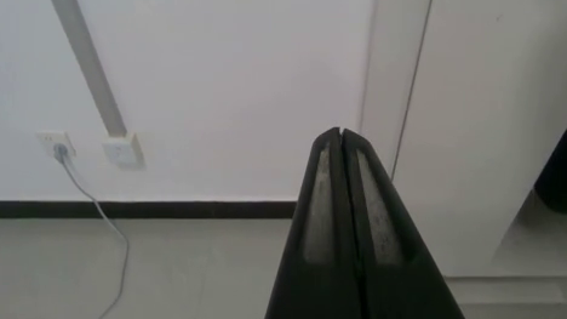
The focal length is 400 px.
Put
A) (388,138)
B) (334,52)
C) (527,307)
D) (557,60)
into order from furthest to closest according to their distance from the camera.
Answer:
(527,307)
(334,52)
(388,138)
(557,60)

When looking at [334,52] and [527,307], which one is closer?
[334,52]

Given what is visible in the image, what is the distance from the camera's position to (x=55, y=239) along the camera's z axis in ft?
3.276

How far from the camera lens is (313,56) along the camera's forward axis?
2.300ft

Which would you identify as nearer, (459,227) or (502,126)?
(502,126)

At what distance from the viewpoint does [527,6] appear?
0.378m

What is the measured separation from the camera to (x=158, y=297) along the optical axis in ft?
2.879

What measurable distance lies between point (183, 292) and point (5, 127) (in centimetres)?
50.3

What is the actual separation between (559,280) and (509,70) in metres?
0.645

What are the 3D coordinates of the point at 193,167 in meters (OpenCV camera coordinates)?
(-0.202, 0.019, 0.901)

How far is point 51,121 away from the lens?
32.79 inches

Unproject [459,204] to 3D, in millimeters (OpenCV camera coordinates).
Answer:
(267, 69, 591)

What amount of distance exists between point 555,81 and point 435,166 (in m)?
0.173

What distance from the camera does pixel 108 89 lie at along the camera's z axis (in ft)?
2.513

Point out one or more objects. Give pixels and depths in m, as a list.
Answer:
- cabinet [492, 118]: 0.475 m

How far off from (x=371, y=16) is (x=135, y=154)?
548 mm

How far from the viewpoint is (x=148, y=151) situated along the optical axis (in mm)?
870

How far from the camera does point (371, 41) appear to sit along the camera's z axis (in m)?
0.673
